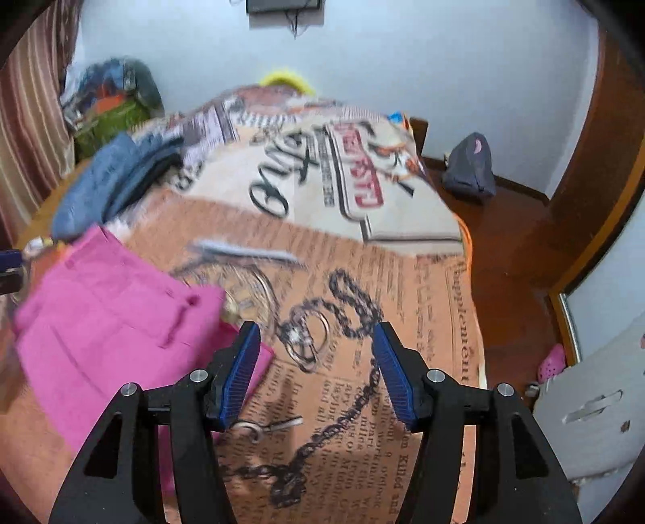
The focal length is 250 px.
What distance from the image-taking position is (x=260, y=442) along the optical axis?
130 millimetres

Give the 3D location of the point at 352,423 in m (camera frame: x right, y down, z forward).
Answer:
(0.028, 0.116, 0.156)

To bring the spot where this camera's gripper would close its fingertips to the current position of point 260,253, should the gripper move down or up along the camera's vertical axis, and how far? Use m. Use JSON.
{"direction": "up", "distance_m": 0.051}

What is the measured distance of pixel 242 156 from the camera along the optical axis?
0.329 meters

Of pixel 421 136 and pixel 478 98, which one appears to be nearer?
pixel 421 136

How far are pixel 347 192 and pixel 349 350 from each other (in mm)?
200

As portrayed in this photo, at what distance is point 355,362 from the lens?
19.2 centimetres

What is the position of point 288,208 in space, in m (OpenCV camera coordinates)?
(-0.032, -0.070, 0.290)

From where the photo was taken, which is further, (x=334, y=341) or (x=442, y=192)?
(x=442, y=192)

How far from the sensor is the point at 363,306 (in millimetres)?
231

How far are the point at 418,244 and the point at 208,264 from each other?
0.241 metres

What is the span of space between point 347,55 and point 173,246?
139.6 centimetres

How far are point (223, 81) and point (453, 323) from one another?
1670mm

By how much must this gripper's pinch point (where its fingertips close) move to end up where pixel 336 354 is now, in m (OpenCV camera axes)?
(0.016, 0.036, 0.068)

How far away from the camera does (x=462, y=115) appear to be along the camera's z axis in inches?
44.12

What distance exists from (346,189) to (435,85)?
135.5cm

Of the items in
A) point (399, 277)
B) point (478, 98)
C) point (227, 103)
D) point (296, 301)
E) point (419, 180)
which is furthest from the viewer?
point (478, 98)

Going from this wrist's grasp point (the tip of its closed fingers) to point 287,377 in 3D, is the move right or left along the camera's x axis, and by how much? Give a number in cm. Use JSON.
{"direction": "left", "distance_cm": 2.2}

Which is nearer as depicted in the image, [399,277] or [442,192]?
[399,277]

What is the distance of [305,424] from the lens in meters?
0.149

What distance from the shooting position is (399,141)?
0.410 metres

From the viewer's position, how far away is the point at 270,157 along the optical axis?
0.328 m

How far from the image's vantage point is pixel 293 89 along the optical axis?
1.173 meters

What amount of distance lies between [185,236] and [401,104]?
1.457 meters

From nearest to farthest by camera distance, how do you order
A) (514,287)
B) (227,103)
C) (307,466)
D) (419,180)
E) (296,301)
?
(307,466) → (296,301) → (419,180) → (227,103) → (514,287)

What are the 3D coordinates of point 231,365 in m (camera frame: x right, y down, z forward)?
(-0.030, 0.035, 0.081)

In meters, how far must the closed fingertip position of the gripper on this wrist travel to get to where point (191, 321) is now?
0.084
